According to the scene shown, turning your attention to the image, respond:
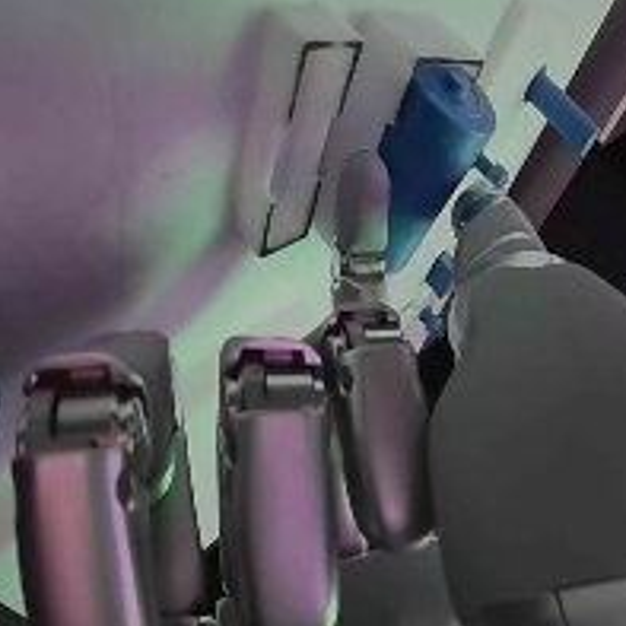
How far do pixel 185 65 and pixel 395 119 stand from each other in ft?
0.186

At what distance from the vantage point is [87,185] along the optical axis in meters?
0.086

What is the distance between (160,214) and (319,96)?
4.5 centimetres

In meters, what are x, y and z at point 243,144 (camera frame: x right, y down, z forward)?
(-0.019, -0.034, 0.109)

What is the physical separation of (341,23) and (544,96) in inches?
5.95

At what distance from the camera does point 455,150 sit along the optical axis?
109 mm

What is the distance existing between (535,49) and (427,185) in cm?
12.2

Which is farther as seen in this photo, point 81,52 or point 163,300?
point 163,300

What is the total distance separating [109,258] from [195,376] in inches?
2.70

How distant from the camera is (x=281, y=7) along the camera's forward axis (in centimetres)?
8.9

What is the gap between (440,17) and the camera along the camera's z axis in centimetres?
12.4

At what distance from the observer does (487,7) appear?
13.6 centimetres

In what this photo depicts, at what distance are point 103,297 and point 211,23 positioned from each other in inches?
2.36

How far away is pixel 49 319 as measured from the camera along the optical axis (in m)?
0.099

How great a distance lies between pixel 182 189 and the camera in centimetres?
10.6

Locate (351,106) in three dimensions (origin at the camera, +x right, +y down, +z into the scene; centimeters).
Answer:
(0.9, -4.3, 10.7)

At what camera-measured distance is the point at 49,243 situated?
0.087 meters

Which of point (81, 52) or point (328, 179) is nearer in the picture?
point (81, 52)

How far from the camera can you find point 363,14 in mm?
105

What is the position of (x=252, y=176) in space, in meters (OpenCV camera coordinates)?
(-0.017, -0.029, 0.113)
